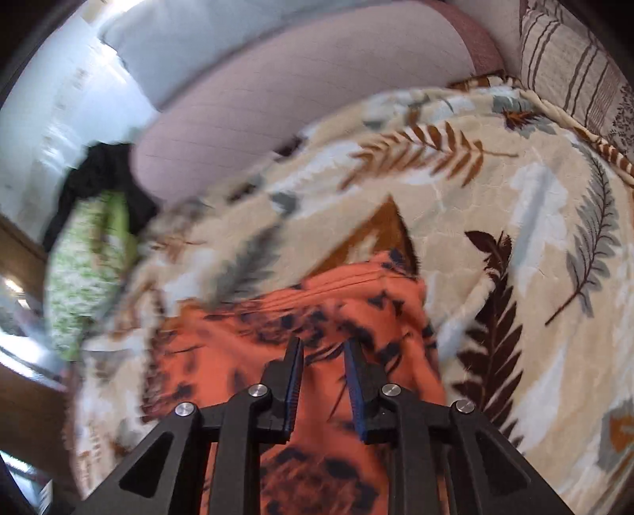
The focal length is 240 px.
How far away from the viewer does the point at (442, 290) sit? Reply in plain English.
16.6 centimetres from the camera.
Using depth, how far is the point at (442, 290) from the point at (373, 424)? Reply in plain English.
13.0 centimetres
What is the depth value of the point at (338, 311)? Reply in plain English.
It's roughly 14.3 centimetres from the lens.
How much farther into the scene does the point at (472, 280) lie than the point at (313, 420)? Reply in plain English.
4.6 centimetres.
